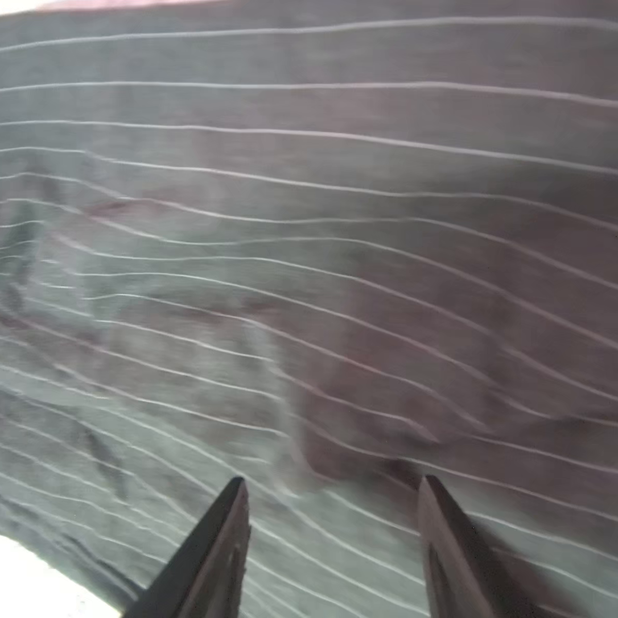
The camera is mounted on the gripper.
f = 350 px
Input: The cloth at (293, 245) closer than 6.1 inches to the fingertips? Write 1 for yes and 0 for no.
Output: 1
